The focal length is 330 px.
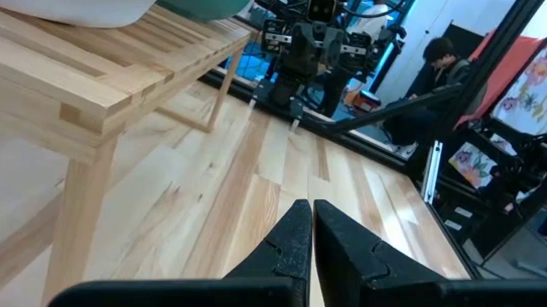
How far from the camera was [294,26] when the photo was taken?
1.783 ft

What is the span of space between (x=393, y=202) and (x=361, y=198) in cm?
9.1

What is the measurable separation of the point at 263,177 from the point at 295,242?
420mm

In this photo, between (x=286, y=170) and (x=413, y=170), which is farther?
(x=413, y=170)

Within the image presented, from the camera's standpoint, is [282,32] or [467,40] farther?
[467,40]

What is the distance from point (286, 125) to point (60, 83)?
2.119 feet

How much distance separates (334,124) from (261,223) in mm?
470

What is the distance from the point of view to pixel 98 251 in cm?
26.8

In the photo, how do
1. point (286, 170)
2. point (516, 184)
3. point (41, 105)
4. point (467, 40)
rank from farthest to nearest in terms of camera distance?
point (467, 40), point (516, 184), point (286, 170), point (41, 105)

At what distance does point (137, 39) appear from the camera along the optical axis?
20.7 centimetres

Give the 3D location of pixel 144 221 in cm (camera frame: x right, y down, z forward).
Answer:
(-12.4, 6.6, 31.6)

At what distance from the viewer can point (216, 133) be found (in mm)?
554

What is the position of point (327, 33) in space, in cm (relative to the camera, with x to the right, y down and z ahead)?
(9.0, -19.7, 53.5)

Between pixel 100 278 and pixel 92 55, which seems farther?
pixel 100 278

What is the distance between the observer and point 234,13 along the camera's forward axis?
38.0 cm

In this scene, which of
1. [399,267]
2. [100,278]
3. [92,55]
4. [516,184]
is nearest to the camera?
[399,267]

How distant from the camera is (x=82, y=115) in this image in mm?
120

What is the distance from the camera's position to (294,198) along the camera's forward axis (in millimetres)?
478

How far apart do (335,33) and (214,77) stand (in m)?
0.329

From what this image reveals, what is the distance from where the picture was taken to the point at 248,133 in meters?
0.616

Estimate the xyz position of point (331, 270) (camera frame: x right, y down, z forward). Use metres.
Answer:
(0.014, 0.029, 0.080)

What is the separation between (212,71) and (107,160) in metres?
0.658

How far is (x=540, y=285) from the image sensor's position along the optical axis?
1.34 inches
